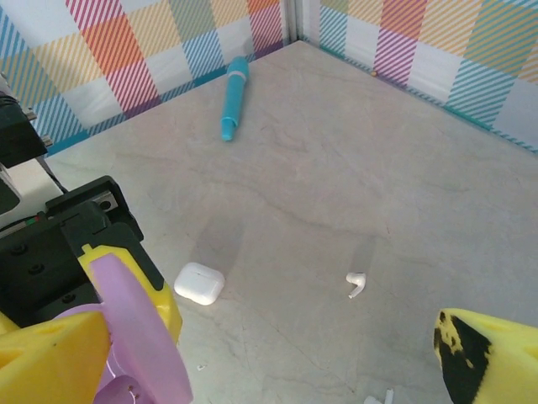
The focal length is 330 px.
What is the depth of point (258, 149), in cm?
56.9
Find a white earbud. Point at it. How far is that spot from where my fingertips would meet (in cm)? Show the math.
Where the fingertips would meet: pixel (270, 327), depth ≈ 9.3 cm
White earbud: pixel (356, 283), depth ≈ 38.9 cm
Forward = object depth − fingertip depth = 38.9 − 9.3 = 29.6 cm
Right of the fingertips ≈ 10.6 cm
Down from the fingertips ≈ 5.9 cm
Distance = √(forward² + right² + down²) = √(29.6² + 10.6² + 5.9²) = 32.0 cm
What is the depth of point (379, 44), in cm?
65.2
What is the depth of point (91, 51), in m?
0.617
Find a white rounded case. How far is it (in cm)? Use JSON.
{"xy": [199, 283], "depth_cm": 39.9}
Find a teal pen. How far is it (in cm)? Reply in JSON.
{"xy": [234, 97], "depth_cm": 62.6}
